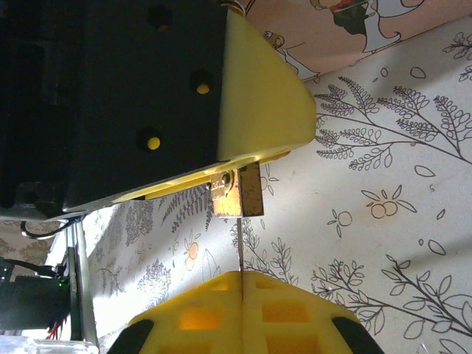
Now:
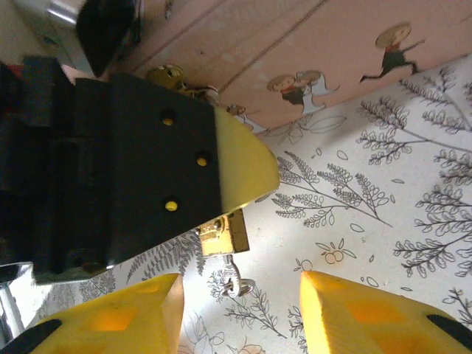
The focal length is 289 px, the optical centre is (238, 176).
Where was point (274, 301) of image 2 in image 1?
[298, 258]
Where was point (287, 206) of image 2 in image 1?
[332, 144]
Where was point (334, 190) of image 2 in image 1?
[398, 121]
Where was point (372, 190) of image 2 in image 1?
[457, 118]
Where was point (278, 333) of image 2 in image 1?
hidden
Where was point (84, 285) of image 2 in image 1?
[130, 224]
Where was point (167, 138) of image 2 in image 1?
moved
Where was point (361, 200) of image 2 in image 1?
[437, 133]
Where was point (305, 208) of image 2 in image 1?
[354, 146]
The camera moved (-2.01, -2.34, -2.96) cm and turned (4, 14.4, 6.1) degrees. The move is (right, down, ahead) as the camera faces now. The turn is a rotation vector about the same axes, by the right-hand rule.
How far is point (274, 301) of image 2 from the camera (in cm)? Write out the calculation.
Match in image 1: (298, 258)
Lens distortion: small
Without the rotation = (298, 258) rotated by (-4, -14.4, -6.1) degrees = (235, 275)
Disparity in x = 235 - 274 = -39 px
Pixels from centre = 235 - 238 = -3 px
Depth = (focal length * move right - pixels from centre * move ahead) / disparity = (289 * (-2.01) - (-3) * (-2.96)) / (-39) = (-580.89 - 8.88) / (-39) = -589.77 / (-39) = 15.1 cm
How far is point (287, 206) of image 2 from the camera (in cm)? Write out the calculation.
Match in image 1: (332, 144)
Lens distortion: small
Without the rotation = (332, 144) rotated by (-4, -14.4, -6.1) degrees = (253, 160)
Disparity in y = 160 - 206 = -46 px
Pixels from centre = 160 - 176 = -16 px
Depth = (focal length * move down - pixels from centre * move ahead) / disparity = (289 * (-2.34) - (-16) * (-2.96)) / (-46) = (-676.26 - 47.36) / (-46) = -723.62 / (-46) = 15.7 cm
